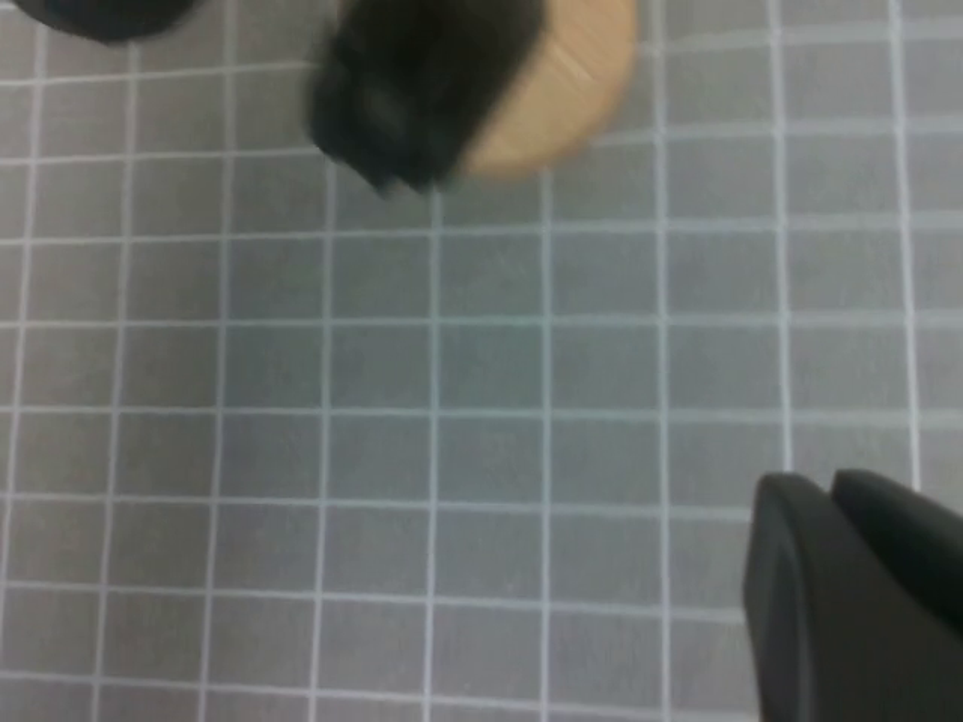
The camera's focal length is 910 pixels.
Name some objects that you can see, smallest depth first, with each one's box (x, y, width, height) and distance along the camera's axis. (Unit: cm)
black object: [310, 0, 235, 190]; 23.2 cm
round wooden disc: [462, 0, 176, 176]; 38.5 cm

